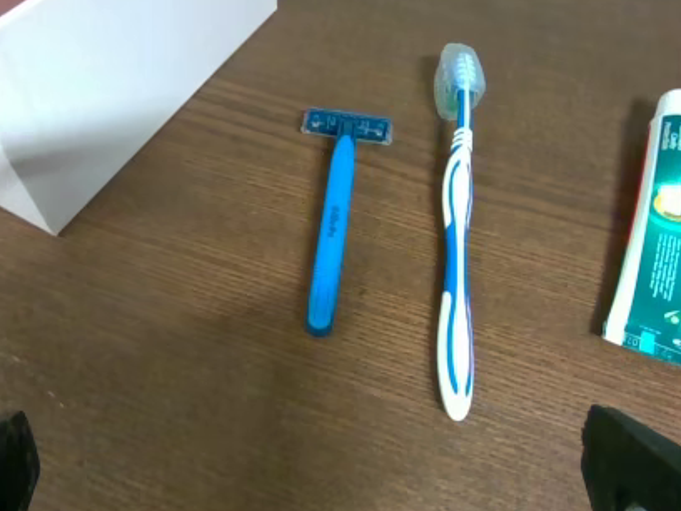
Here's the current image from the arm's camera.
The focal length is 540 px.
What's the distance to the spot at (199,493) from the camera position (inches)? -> 6.9
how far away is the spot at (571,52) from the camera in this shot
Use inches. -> 12.7
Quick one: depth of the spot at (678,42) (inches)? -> 13.2
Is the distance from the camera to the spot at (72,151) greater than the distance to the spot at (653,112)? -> No
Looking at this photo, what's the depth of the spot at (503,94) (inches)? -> 11.7
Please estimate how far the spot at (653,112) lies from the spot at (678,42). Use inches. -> 2.8
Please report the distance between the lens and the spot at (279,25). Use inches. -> 12.2
